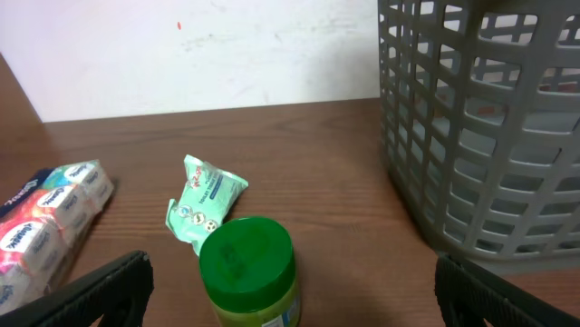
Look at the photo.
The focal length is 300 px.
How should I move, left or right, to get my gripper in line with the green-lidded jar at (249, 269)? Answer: Left, judging by the image.
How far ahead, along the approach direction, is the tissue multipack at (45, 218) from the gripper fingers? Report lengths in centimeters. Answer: Roughly 17 centimeters ahead of the tips.
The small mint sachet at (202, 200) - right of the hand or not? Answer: Nope.
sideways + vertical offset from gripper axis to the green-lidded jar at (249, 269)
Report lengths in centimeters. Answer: Aligning the claw with the green-lidded jar at (249, 269) in the tool frame takes 3 centimeters to the left and 8 centimeters down.
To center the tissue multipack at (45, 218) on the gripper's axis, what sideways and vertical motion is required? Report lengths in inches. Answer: The sideways and vertical offset from the gripper's axis to the tissue multipack at (45, 218) is 10 inches to the left and 4 inches down.
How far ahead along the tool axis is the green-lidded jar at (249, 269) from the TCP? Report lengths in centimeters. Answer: 7 centimeters ahead.
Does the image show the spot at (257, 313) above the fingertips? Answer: Nope.
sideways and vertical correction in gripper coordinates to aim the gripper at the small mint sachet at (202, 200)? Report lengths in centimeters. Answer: Move the gripper 10 centimeters to the left and 10 centimeters down.
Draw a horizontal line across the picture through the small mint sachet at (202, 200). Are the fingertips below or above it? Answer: The fingertips appear below the small mint sachet at (202, 200) in the picture.
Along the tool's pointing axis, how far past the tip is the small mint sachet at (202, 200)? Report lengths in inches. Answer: Something like 8 inches.
